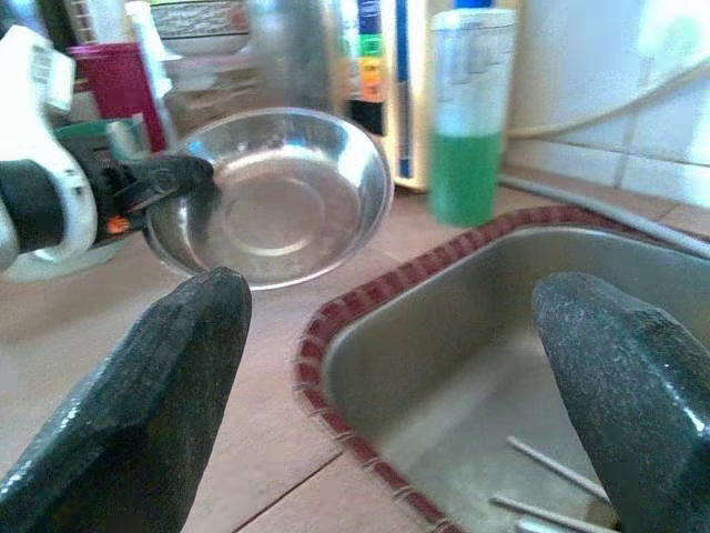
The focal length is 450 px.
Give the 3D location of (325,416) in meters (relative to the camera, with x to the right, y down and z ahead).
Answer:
(-0.014, 0.077, 0.222)

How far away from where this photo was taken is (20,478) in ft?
0.17

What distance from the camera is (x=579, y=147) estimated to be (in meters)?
0.46

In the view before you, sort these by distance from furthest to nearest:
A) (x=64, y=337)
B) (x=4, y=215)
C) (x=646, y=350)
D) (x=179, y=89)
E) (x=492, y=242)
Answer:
(x=179, y=89) → (x=492, y=242) → (x=64, y=337) → (x=4, y=215) → (x=646, y=350)

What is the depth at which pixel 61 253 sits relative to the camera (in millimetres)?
250

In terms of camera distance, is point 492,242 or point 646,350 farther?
point 492,242

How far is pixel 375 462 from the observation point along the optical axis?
0.649ft

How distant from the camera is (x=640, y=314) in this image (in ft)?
0.24

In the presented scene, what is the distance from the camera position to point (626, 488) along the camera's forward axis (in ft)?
0.23

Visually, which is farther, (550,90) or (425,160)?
(550,90)

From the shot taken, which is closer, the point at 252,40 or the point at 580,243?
the point at 580,243

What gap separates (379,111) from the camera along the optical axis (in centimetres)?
42.3

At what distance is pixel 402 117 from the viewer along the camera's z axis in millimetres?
406

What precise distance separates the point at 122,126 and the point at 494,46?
0.33 meters

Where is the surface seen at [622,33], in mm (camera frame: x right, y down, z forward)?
(245, -209, 401)

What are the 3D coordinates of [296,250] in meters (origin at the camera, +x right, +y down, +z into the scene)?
(-0.038, -0.008, 0.297)

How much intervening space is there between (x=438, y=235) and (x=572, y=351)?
306mm

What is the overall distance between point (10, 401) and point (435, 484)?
0.29 meters

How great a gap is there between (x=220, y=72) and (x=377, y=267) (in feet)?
0.85

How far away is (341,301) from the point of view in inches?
12.10

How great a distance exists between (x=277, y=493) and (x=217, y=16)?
42.4cm

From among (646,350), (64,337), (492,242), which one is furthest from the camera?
(492,242)

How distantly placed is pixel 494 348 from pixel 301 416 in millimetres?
264
